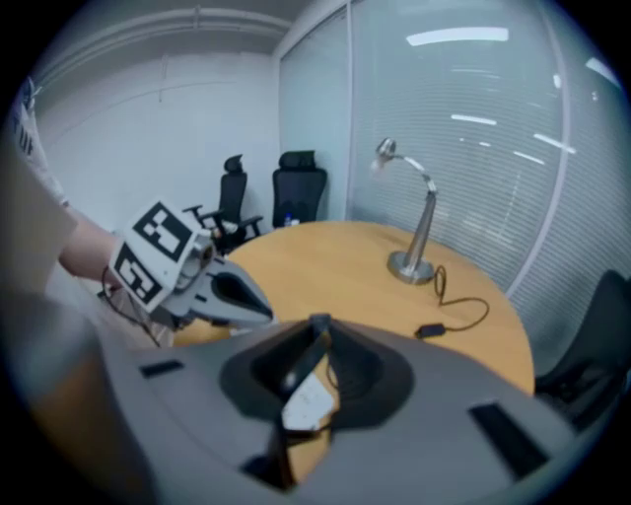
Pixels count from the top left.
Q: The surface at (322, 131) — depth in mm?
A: 997
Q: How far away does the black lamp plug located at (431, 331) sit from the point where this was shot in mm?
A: 238
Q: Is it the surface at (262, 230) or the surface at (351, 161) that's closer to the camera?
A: surface at (351, 161)
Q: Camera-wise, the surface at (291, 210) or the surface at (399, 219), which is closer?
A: surface at (399, 219)
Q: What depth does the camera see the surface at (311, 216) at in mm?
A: 1196
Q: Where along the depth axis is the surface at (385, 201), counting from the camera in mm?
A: 820
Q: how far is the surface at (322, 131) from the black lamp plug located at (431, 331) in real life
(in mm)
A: 1356
